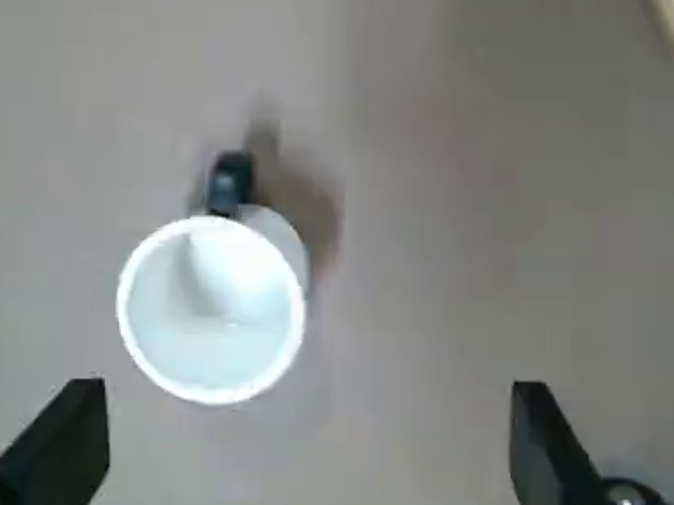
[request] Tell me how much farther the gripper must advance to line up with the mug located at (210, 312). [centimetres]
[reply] 26.9 cm.
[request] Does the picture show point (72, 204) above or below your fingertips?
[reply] Above.
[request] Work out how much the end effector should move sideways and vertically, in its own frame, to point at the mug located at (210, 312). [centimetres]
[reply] 8.4 cm to the left; 7.5 cm down.
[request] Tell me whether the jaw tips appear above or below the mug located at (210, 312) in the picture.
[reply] Below.
